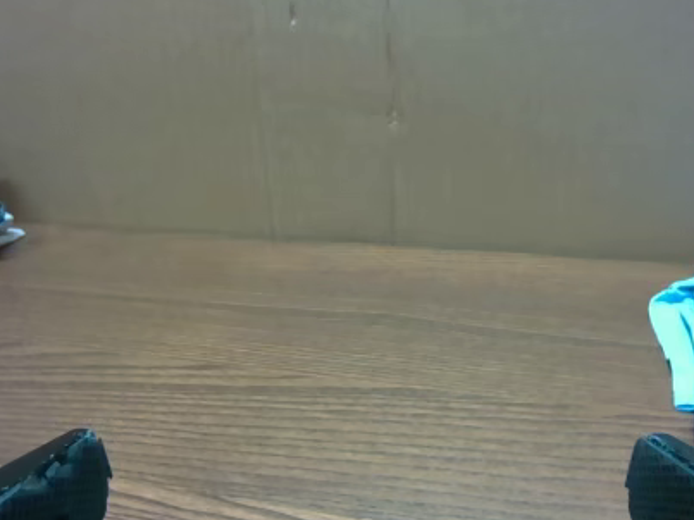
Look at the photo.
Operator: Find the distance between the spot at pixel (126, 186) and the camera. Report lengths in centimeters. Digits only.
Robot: 71.0
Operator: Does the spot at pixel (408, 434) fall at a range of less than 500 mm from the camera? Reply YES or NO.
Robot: YES
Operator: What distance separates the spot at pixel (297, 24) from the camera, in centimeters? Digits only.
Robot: 58.1
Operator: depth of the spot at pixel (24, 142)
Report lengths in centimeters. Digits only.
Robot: 71.4
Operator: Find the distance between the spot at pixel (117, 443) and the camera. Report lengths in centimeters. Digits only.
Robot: 37.5
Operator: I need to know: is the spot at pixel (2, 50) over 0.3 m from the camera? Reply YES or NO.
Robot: YES
